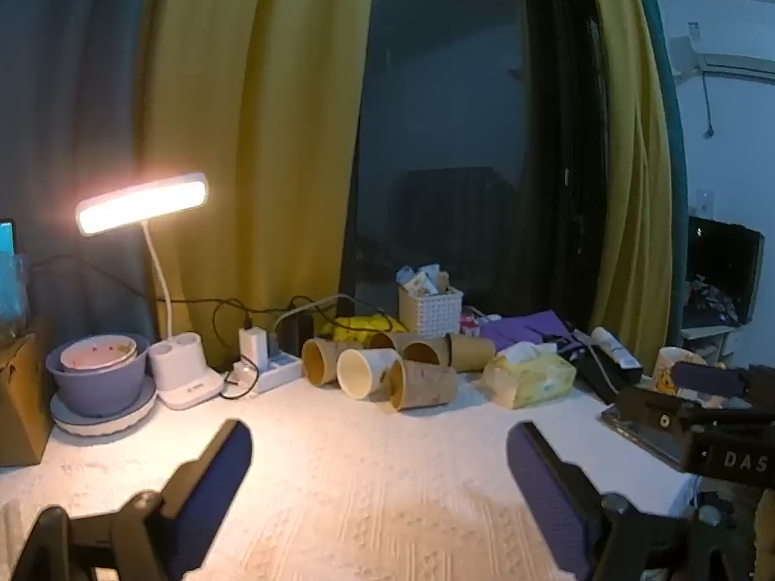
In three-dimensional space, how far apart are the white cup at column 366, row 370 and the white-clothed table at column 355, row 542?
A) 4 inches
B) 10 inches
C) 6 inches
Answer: B
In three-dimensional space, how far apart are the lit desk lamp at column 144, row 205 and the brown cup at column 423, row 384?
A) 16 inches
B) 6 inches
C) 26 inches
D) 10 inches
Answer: A
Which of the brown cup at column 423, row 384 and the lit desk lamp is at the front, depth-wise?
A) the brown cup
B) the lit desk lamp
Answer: B
